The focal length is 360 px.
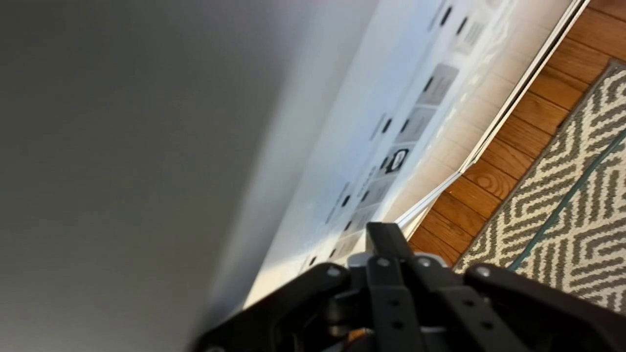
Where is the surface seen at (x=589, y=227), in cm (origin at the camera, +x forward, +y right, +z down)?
(72.4, 55.2, 9.9)

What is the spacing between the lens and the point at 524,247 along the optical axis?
2.588 feet

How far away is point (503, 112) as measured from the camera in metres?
0.592

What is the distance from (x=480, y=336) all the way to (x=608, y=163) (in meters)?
0.812

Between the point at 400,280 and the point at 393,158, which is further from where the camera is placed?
the point at 393,158

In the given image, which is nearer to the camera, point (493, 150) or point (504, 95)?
point (504, 95)

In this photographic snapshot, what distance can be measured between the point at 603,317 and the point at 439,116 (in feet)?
0.335

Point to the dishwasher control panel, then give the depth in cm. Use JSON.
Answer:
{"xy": [362, 156], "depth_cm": 13.5}

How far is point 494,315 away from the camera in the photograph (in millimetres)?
81

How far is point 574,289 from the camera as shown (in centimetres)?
9.8

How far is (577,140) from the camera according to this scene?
710mm

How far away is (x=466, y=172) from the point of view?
82.7 cm

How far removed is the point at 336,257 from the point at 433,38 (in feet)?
0.267

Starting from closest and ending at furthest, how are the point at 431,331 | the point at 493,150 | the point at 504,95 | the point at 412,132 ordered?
the point at 431,331 → the point at 412,132 → the point at 504,95 → the point at 493,150

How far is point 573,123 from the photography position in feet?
2.326

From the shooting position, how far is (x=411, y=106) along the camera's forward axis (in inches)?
5.62

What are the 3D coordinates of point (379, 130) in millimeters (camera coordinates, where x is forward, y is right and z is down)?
(134, 24, -18)
